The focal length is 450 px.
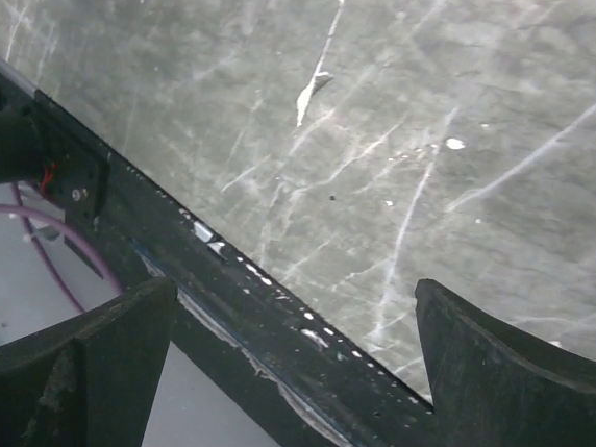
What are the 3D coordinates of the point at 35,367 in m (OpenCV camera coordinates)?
(-0.044, 0.024, 0.077)

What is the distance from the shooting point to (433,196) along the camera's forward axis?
0.222 meters

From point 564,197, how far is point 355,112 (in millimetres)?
107

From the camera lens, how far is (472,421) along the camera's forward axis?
0.094 metres

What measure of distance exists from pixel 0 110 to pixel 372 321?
368mm

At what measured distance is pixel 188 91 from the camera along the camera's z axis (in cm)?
30.4

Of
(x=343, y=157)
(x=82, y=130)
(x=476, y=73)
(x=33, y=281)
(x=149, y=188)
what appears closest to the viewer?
(x=476, y=73)

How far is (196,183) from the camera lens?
12.67 inches

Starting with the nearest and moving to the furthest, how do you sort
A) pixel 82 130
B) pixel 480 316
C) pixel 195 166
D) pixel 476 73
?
pixel 480 316
pixel 476 73
pixel 195 166
pixel 82 130

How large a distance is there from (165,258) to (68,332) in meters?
0.274

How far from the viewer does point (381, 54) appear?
0.723 feet

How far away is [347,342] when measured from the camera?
0.908 ft

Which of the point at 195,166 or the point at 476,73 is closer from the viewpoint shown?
the point at 476,73

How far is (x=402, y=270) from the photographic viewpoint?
0.795ft

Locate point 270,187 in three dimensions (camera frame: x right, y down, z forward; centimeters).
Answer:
(-1.7, -2.3, 28.3)

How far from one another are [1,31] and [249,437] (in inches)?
16.82

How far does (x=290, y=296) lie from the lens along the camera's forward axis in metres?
0.295

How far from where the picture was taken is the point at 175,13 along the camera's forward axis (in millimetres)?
293

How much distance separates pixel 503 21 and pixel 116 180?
1.004 feet

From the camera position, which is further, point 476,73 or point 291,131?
point 291,131

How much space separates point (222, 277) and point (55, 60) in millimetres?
240

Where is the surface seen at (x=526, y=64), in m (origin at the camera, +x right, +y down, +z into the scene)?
(0.095, -0.066, 0.185)

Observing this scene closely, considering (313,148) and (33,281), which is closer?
(313,148)
